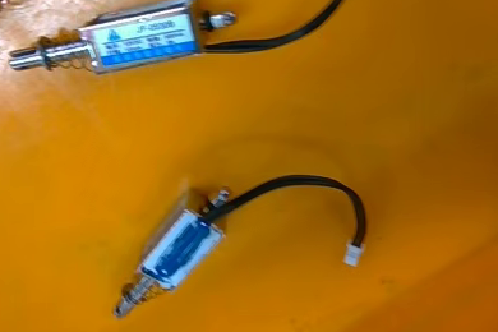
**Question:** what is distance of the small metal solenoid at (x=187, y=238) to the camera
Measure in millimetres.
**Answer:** 159

